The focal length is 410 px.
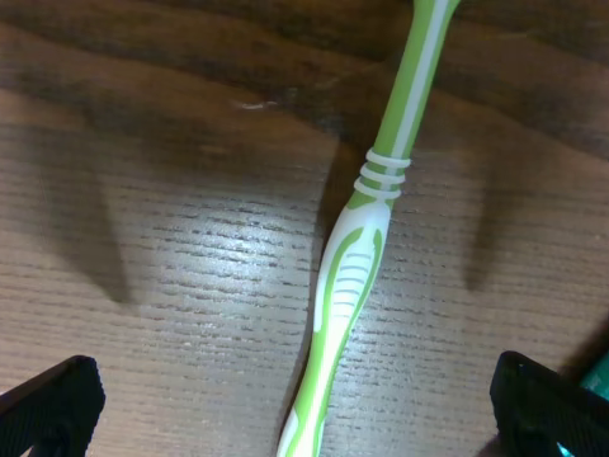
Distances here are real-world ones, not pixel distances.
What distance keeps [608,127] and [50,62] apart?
0.118 metres

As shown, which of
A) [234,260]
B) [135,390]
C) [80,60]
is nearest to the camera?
[80,60]

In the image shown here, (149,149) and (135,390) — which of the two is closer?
(149,149)

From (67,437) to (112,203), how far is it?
5.2 cm

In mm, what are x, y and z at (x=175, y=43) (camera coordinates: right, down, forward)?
(-26, -37, 80)

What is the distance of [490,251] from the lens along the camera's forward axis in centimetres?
10.4

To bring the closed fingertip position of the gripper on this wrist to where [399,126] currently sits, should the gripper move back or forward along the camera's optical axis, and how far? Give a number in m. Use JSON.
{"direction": "back", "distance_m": 0.017}

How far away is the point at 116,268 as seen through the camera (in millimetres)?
104

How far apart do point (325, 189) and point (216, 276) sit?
3.6 cm

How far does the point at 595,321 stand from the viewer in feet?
0.378

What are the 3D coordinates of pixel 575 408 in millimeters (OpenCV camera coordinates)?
(44, 29, 68)

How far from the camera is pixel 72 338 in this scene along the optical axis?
114 mm

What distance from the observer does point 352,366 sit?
0.397 ft

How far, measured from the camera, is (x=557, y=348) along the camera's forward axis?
4.70 inches

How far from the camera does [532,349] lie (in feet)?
0.392

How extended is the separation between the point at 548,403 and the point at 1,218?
0.122 m

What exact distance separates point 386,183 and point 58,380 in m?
0.077

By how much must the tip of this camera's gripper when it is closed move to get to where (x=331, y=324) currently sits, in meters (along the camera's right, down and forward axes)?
(0.012, -0.010, 0.007)

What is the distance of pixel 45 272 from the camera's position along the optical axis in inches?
4.08

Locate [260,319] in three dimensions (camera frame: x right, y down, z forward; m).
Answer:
(-0.012, 0.025, 0.112)

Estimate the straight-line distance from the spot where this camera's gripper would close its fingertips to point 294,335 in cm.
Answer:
2.1

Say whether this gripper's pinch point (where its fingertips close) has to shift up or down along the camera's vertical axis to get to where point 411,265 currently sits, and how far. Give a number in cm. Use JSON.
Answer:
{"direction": "up", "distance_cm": 2.4}

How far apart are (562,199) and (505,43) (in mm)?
39

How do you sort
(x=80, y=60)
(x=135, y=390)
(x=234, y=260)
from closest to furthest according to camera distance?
1. (x=80, y=60)
2. (x=234, y=260)
3. (x=135, y=390)

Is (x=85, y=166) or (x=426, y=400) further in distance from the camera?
(x=426, y=400)

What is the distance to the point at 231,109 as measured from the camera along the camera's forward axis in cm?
8.6

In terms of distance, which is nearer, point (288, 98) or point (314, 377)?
point (288, 98)
